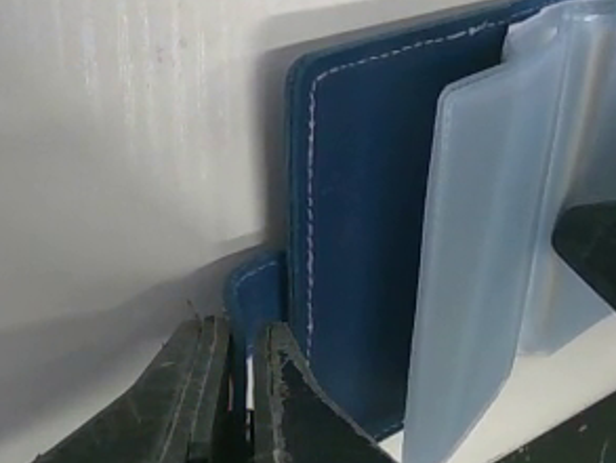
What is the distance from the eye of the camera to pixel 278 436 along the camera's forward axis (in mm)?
88

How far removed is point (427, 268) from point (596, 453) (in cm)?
17.7

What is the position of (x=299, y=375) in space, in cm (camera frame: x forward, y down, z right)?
(10.9, 1.9, -0.1)

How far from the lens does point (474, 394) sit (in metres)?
0.20

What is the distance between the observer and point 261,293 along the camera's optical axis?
16.1cm

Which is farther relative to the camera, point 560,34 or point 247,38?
point 560,34

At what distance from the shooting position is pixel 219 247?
16.2cm

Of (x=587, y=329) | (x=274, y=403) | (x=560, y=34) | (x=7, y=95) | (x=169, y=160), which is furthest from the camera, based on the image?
(x=587, y=329)

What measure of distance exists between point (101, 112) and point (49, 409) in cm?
5.8

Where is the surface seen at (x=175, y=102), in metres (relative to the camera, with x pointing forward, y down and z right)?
(0.144, -0.023, -0.024)

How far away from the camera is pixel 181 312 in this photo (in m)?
0.16

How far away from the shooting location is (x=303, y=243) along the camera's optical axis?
6.32 inches

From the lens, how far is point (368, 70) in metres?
0.15

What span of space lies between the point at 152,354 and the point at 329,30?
2.82 inches

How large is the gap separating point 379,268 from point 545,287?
0.06 meters

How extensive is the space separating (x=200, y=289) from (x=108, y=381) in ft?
0.08

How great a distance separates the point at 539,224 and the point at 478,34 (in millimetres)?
58

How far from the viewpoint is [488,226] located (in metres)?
0.18

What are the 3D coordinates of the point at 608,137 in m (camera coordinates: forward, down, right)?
(0.209, -0.024, 0.075)

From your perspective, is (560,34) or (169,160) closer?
(169,160)

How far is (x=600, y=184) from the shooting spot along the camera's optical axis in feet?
0.71

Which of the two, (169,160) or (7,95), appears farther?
(169,160)

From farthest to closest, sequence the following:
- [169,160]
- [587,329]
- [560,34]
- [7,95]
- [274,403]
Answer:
[587,329]
[560,34]
[169,160]
[7,95]
[274,403]
